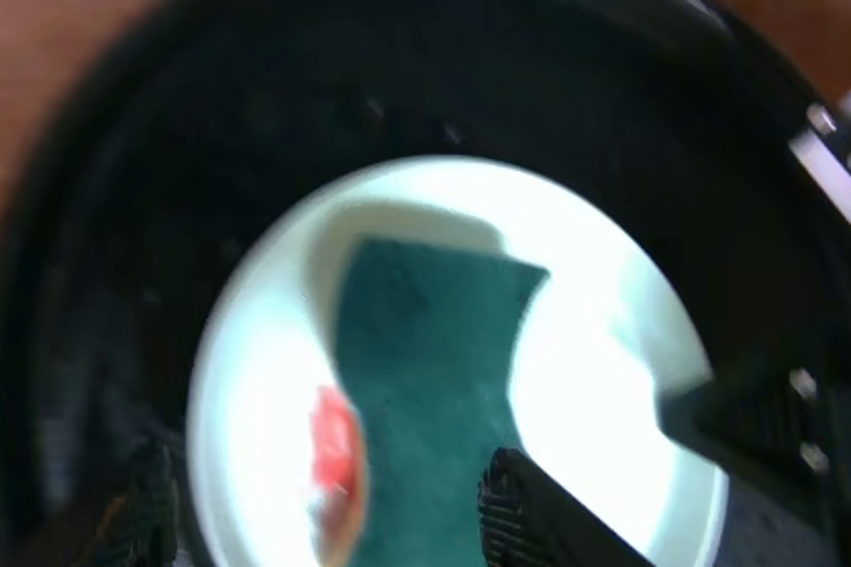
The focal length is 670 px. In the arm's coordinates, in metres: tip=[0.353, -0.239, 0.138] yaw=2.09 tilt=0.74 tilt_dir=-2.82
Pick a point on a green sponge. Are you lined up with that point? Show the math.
Green sponge: pixel (431, 386)
Spot straight below the gripper: (255, 446)
Offset right in the image ≈ 0.059 m
Offset up in the image ≈ 0.021 m
Image right, in the arm's axes = (cos(yaw), sin(yaw)) = (cos(2.09), sin(2.09)) = (-0.496, 0.868)
Image up, in the arm's axes = (-sin(yaw), cos(yaw)) = (-0.868, -0.496)
Move = offset right × image right + offset up × image up = 0.059 × (-0.496, 0.868) + 0.021 × (-0.868, -0.496) = (-0.047, 0.041) m
Target = tip + move = (0.353, -0.239) + (-0.047, 0.041) = (0.306, -0.198) m
Length of the move = √((-0.047)² + 0.041²) = 0.062 m
Lined up (within 0.02 m)? 0.062 ≥ 0.02, so no
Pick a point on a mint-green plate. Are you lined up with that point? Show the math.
Mint-green plate: pixel (601, 337)
Spot straight below the gripper: (255, 446)
Offset right in the image ≈ 0.132 m
Offset up in the image ≈ 0.042 m
Image right, in the arm's axes = (cos(yaw), sin(yaw)) = (cos(2.09), sin(2.09)) = (-0.496, 0.868)
Image up, in the arm's axes = (-sin(yaw), cos(yaw)) = (-0.868, -0.496)
Move = offset right × image right + offset up × image up = 0.132 × (-0.496, 0.868) + 0.042 × (-0.868, -0.496) = (-0.102, 0.094) m
Target = tip + move = (0.353, -0.239) + (-0.102, 0.094) = (0.251, -0.145) m
Length of the move = √((-0.102)² + 0.094²) = 0.139 m
Lined up (within 0.02 m)? 0.139 ≥ 0.02, so no
